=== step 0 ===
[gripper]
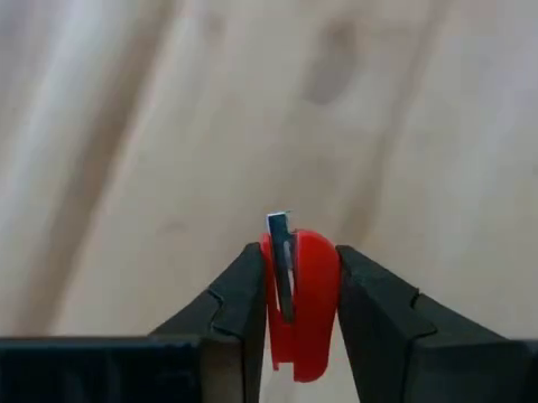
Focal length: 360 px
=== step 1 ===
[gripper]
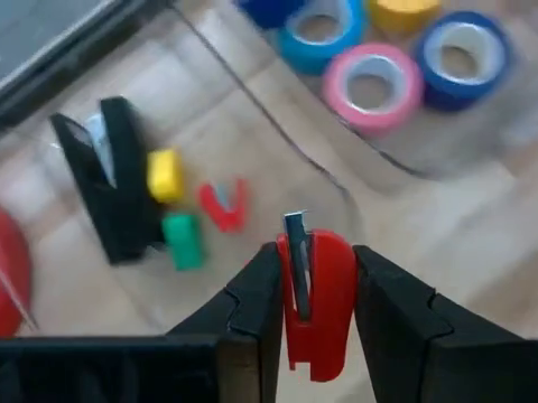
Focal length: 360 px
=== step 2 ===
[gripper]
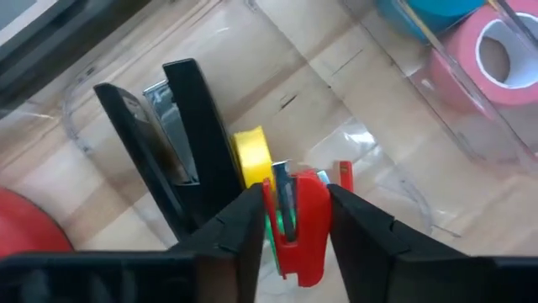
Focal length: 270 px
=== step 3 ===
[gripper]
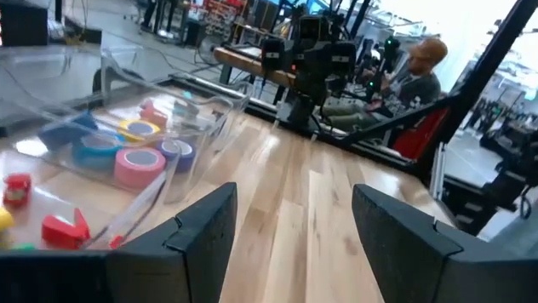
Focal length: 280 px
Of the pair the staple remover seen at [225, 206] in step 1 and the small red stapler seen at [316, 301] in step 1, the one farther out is the staple remover.
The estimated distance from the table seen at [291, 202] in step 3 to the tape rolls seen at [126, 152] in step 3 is 25.0 cm.
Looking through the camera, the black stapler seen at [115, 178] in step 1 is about 25.5 cm away.
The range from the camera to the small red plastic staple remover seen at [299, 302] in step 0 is 9.3 cm.
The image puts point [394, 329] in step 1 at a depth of 7.0 cm.
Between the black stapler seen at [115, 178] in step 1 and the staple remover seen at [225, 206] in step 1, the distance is 7.8 cm.
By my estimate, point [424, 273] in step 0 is 13.7 cm from the camera.
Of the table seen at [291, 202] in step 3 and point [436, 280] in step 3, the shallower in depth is point [436, 280] in step 3.
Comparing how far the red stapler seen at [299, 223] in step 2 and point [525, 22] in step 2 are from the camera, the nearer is the red stapler seen at [299, 223] in step 2.
